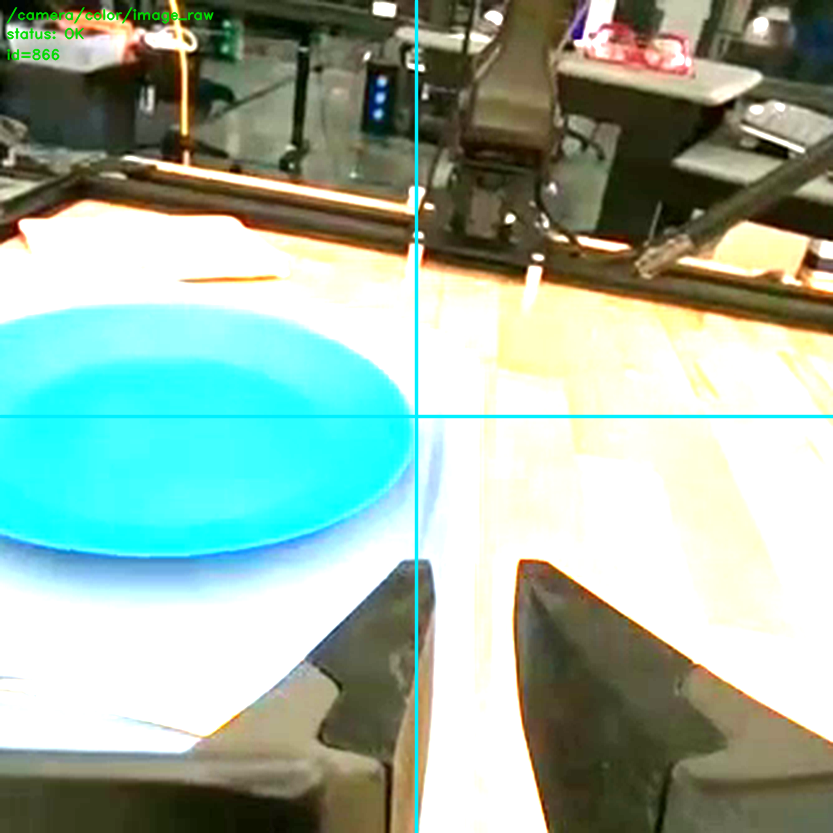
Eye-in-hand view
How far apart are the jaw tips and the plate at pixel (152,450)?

32.3 cm

